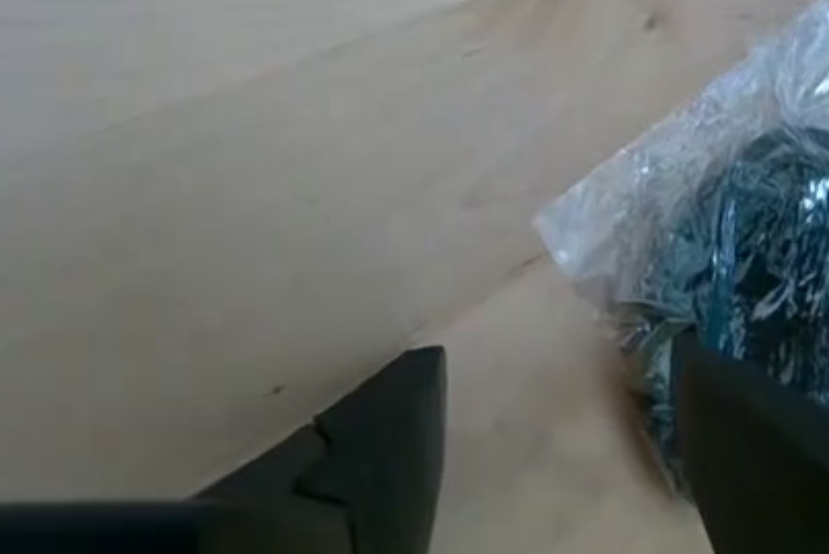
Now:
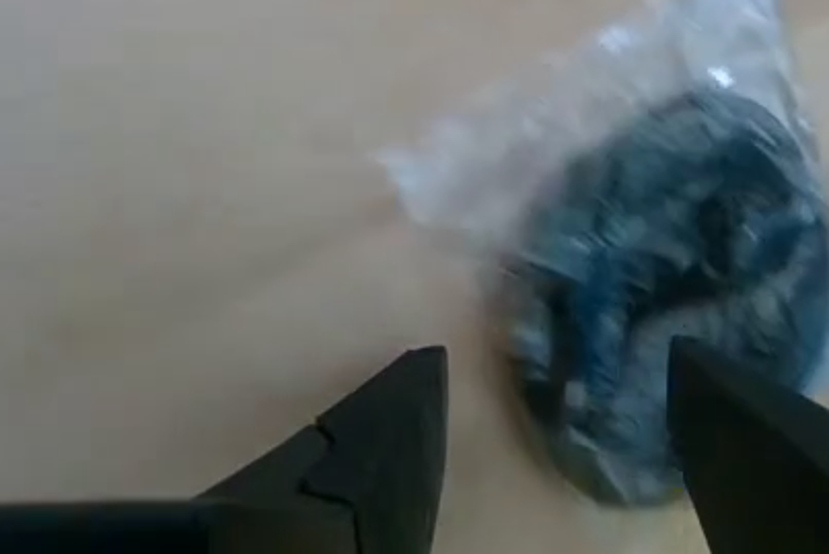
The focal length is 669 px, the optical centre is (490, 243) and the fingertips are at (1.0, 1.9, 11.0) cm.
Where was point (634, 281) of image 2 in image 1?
[728, 311]
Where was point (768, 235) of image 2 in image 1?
out of view
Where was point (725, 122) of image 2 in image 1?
[808, 156]
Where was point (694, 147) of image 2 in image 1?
[782, 181]
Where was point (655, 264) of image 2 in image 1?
[746, 294]
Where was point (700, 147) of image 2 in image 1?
[787, 181]
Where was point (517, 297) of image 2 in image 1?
[635, 334]
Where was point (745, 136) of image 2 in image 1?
[825, 168]
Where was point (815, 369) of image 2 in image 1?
out of view
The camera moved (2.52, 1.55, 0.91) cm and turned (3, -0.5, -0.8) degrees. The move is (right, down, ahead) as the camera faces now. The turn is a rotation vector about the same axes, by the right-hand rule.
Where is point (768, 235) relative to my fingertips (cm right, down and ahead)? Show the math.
In image 1: out of view, so can't triangulate
Depth by eye ~ 14.2 cm
Right of the camera = (x - centre x) * depth / focal length = (768 - 490) * 14.2 / 669 = 5.9 cm
Down from the camera = (y - centre y) * depth / focal length = (235 - 243) * 14.2 / 669 = -0.2 cm
From the fingertips = (right, down, depth) - fingertips = (5.9, -0.2, 14.2) - (1.0, 1.9, 11.0) = (4.9, -2.1, 3.2) cm
Between the fingers? no
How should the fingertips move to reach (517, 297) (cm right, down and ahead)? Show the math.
In image 1: (635, 334)
Lens distortion: small
Corrected for the turn = (635, 334) rotated by (-3, 0.5, 0.8) degrees = (641, 372)
Shift in x = 641 - 517 = 124 px
Pixels from centre = 641 - 490 = 151 px
Depth = (focal length * move right - pixels from centre * move ahead) / shift = (669 * 2.52 - 151 * 0.91) / 124 = (1685.88 - 137.41) / 124 = 1548.47 / 124 = 12.5 cm
Right of the camera = (x - centre x) * depth / focal length = (517 - 490) * 12.5 / 669 = 0.5 cm
Down from the camera = (y - centre y) * depth / focal length = (297 - 243) * 12.5 / 669 = 1.0 cm
From the fingertips = (right, down, depth) - fingertips = (0.5, 1.0, 12.5) - (1.0, 1.9, 11.0) = (-0.5, -0.9, 1.5) cm
Between the fingers? no
